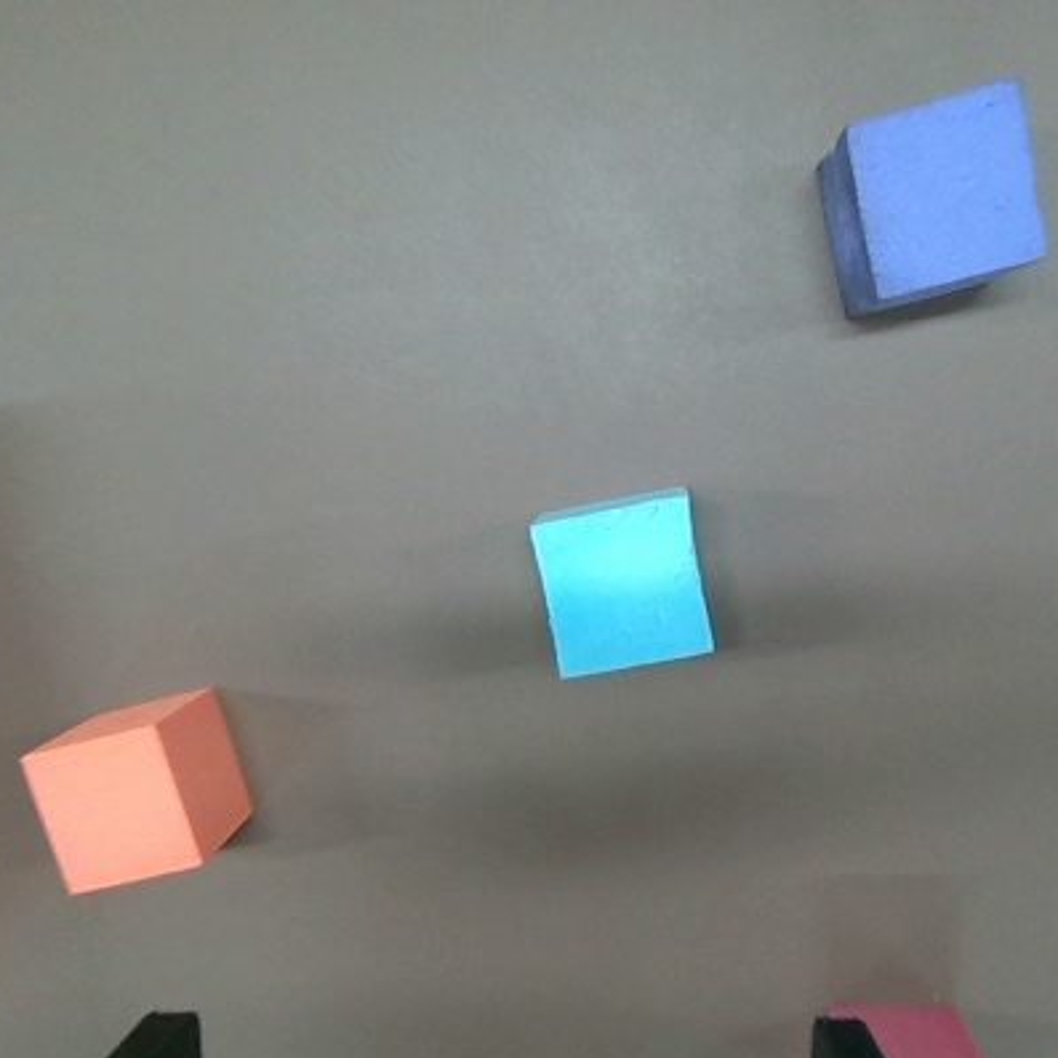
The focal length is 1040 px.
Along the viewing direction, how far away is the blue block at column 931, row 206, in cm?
34.8
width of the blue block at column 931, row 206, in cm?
7.0
